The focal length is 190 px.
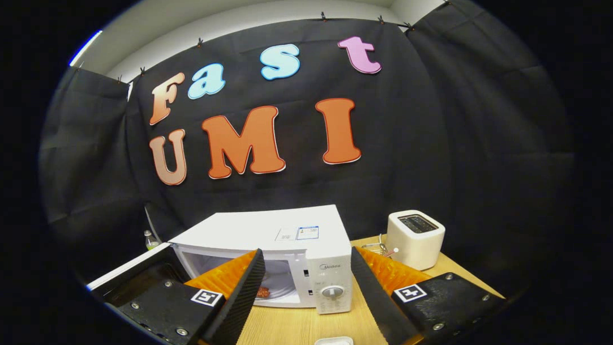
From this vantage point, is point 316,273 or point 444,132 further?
point 444,132

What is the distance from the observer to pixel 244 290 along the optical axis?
85mm

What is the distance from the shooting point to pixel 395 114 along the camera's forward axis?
677 mm

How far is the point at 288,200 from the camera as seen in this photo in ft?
2.36

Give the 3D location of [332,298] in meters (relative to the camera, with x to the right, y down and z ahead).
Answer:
(0.048, 0.259, 0.251)

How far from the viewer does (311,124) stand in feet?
2.27

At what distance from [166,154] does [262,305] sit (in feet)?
2.82

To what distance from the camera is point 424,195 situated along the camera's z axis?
2.279 feet

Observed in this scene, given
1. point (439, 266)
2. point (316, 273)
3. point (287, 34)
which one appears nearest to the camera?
point (316, 273)

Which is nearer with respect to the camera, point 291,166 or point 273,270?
point 273,270

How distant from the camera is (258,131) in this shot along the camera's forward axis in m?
0.70

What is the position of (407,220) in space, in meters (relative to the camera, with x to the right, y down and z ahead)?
(0.314, 0.170, 0.483)

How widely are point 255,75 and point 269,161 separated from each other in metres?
0.45

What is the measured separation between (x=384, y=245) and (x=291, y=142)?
578mm

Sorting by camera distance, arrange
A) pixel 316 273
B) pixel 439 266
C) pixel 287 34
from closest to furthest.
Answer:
pixel 316 273
pixel 439 266
pixel 287 34

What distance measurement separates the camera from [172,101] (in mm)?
693

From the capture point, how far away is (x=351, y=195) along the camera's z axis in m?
0.71

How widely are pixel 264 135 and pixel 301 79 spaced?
31.8 centimetres

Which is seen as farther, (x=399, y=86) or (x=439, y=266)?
(x=399, y=86)

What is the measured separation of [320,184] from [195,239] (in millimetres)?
504

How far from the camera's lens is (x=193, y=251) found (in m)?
0.29

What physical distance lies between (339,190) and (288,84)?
1.797 ft

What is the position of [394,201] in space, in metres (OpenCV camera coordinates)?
(0.377, 0.144, 0.704)
